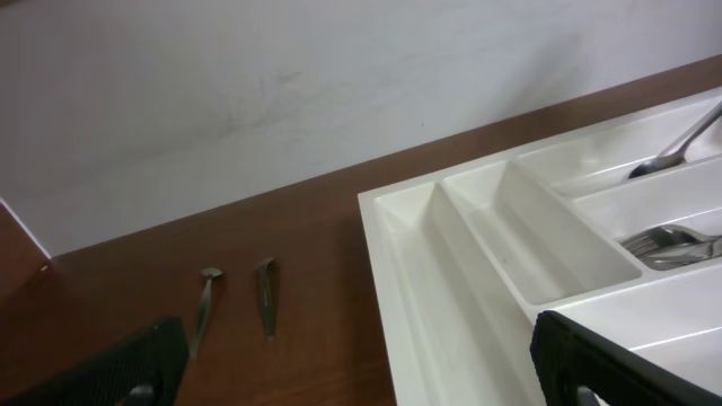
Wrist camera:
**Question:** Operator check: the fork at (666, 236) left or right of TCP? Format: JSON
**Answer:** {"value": "right"}

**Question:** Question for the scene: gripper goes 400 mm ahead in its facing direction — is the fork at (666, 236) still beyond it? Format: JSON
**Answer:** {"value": false}

